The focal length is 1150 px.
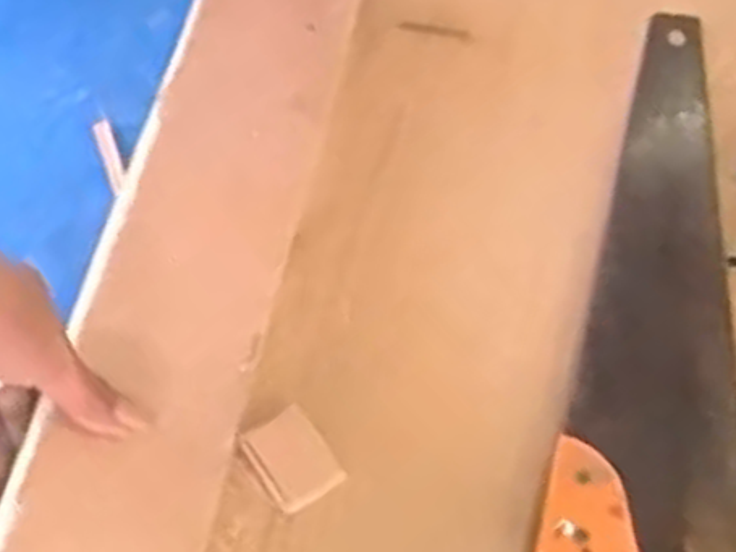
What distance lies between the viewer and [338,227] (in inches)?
27.41

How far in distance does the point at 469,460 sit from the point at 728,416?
0.142 meters

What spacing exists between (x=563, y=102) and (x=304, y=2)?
0.182 m

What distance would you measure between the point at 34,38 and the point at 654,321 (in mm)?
1277

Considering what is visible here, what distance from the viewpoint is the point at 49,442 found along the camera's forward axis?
1.947ft

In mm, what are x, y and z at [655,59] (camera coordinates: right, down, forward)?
(197, -149, 775)

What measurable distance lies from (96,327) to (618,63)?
386 mm

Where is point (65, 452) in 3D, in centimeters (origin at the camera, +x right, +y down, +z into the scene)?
(-14.9, 8.8, 59.3)

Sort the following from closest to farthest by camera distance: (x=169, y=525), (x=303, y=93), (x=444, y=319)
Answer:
1. (x=169, y=525)
2. (x=444, y=319)
3. (x=303, y=93)

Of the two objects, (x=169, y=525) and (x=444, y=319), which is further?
(x=444, y=319)

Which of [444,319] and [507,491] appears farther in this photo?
[444,319]

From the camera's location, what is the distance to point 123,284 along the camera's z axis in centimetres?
65.9

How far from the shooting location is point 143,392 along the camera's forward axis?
2.022ft

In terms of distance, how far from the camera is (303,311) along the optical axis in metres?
0.663

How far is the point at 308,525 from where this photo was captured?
1.982 feet

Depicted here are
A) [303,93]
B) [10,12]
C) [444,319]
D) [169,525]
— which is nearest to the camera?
[169,525]

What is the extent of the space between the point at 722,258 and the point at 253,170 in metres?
0.290

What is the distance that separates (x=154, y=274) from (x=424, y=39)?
0.245 meters

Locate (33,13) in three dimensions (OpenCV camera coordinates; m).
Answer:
(-0.478, -0.377, 1.722)

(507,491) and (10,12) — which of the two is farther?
(10,12)

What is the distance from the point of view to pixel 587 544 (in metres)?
0.558

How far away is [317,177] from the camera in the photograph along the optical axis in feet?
2.333

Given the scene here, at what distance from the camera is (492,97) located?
75.8cm
